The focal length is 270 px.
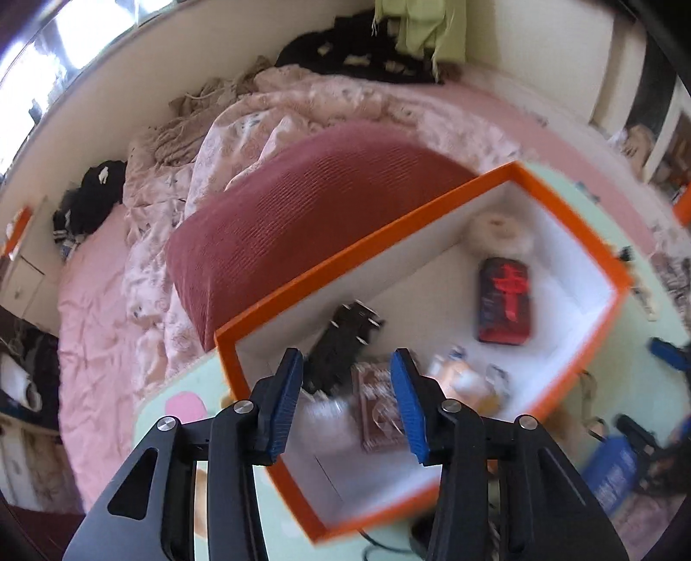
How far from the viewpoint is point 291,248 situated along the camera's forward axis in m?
0.202

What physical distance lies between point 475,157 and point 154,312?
697 millimetres

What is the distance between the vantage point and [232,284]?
0.672ft

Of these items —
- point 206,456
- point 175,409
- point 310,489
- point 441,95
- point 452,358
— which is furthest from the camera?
point 441,95

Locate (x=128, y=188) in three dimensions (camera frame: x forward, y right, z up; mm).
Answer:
(624, -721, 341)

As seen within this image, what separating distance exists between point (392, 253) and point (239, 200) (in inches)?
6.34

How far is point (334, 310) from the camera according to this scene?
0.559ft

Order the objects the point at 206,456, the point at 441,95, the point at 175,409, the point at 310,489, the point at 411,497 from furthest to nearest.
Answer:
1. the point at 441,95
2. the point at 175,409
3. the point at 310,489
4. the point at 411,497
5. the point at 206,456

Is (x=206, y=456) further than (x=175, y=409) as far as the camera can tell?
No

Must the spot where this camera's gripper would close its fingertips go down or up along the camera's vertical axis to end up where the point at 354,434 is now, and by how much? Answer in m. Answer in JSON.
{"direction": "down", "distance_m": 0.053}

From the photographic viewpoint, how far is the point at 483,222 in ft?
0.574

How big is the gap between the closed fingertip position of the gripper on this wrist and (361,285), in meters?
0.054

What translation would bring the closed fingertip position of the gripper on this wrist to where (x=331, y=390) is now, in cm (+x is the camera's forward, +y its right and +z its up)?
(2.2, -0.7, -2.6)

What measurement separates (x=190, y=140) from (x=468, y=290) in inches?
35.83

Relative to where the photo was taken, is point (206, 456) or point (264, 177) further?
point (264, 177)

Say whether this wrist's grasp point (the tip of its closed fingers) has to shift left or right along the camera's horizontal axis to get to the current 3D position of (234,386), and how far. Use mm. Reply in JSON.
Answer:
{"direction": "left", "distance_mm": 57}

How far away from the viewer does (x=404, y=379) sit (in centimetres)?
9.2

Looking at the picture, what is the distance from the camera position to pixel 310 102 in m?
0.450

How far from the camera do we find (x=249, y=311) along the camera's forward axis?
13.9cm

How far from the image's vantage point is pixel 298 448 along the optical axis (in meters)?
0.140

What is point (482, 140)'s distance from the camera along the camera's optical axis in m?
0.478

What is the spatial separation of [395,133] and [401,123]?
1.305 ft

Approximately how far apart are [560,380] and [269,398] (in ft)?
0.430

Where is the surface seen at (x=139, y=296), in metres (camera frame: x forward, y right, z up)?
(0.401, -0.393, -0.012)

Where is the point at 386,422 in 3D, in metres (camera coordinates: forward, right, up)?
(0.138, 0.025, -0.076)

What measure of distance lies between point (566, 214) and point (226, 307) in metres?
0.271

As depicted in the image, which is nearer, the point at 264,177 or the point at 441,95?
the point at 264,177
